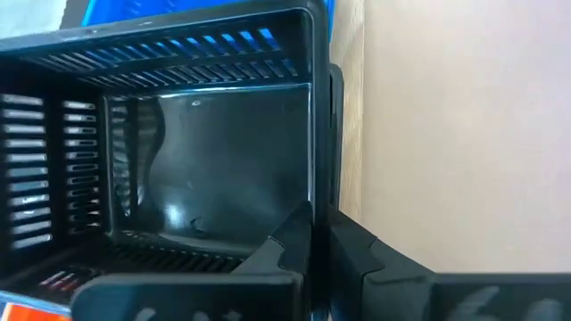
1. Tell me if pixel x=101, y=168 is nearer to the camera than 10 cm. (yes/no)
No
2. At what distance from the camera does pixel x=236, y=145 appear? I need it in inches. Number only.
7.2
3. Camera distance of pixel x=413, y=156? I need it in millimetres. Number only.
207
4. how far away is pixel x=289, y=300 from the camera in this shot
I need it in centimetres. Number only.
3.5
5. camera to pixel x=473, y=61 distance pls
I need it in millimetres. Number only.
210
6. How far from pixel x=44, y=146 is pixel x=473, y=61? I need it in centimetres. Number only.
29.7
